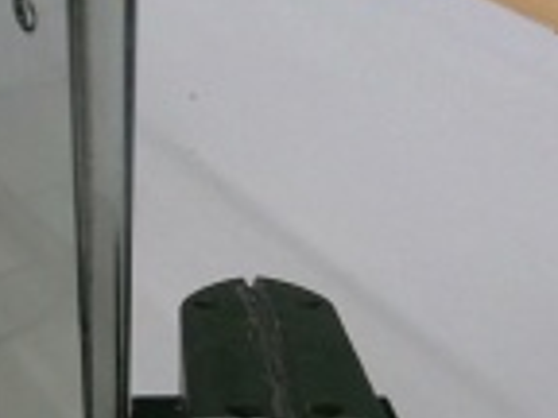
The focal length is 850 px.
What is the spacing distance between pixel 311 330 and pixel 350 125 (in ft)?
0.76

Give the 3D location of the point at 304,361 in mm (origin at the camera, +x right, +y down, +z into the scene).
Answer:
(3, 16, 89)

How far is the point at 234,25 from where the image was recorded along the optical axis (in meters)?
0.38

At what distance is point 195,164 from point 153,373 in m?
0.09

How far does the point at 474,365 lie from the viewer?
0.24m

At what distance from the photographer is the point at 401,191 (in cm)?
29.5

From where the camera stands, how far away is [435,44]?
0.37 m

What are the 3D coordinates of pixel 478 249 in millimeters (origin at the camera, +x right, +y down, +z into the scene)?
(62, 14, 275)

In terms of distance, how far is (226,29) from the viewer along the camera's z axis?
1.219 ft

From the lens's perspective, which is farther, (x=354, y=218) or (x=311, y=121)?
(x=311, y=121)

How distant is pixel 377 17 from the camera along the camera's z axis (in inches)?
15.15

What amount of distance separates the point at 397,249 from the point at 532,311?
0.145 feet

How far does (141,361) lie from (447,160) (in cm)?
13.8

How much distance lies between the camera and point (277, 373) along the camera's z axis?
3.41 inches

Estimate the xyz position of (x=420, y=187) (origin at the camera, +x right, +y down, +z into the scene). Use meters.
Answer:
(0.047, -0.007, 0.297)

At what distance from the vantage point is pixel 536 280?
0.875 feet

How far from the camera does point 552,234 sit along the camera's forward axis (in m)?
0.28

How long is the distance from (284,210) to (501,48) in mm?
141

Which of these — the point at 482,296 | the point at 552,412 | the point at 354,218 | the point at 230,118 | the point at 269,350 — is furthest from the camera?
the point at 230,118

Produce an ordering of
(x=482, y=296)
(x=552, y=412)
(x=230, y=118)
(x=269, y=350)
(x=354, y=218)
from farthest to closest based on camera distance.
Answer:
(x=230, y=118) → (x=354, y=218) → (x=482, y=296) → (x=552, y=412) → (x=269, y=350)

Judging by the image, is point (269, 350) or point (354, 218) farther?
point (354, 218)

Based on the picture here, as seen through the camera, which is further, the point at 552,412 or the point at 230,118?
the point at 230,118

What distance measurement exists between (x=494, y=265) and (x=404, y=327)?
0.04 meters
